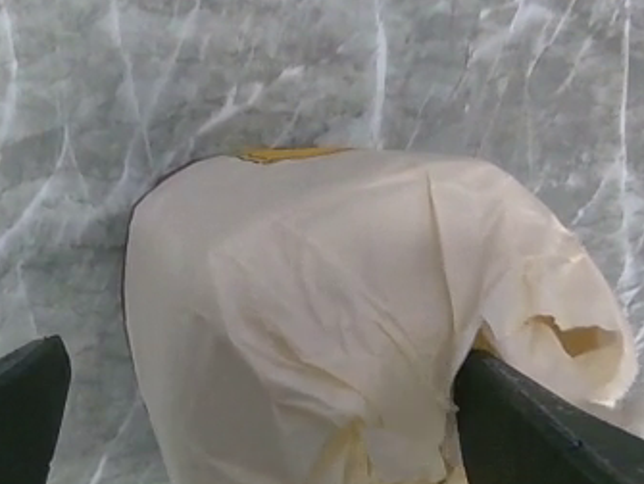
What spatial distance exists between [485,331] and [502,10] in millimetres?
172

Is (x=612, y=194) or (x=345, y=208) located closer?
(x=345, y=208)

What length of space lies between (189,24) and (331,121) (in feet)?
0.191

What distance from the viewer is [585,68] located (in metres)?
0.299

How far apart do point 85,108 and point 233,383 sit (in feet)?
0.420

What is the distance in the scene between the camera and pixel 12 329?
0.768 feet

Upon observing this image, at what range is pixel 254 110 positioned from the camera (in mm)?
253

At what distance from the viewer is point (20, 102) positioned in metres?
0.226

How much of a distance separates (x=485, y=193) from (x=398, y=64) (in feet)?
0.408

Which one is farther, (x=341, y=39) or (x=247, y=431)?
(x=341, y=39)

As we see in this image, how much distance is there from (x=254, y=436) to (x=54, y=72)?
14.2cm

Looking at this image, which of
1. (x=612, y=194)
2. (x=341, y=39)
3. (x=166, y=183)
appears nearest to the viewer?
(x=166, y=183)

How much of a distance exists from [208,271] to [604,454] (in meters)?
0.080

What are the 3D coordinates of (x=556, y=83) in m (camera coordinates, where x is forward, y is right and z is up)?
(0.295, 0.090, 0.061)

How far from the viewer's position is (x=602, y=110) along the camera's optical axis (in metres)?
0.305

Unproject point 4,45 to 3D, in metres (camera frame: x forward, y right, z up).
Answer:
(0.222, -0.095, 0.059)

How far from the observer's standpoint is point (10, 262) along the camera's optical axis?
0.231 meters

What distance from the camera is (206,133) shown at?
24.8 centimetres

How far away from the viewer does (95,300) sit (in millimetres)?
242

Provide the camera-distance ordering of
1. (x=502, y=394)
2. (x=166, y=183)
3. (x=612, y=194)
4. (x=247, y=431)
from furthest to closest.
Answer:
1. (x=612, y=194)
2. (x=166, y=183)
3. (x=247, y=431)
4. (x=502, y=394)

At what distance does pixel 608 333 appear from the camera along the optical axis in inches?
6.38

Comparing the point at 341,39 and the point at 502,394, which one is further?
the point at 341,39

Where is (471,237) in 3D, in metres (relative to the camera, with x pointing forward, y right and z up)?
(0.152, 0.030, 0.001)
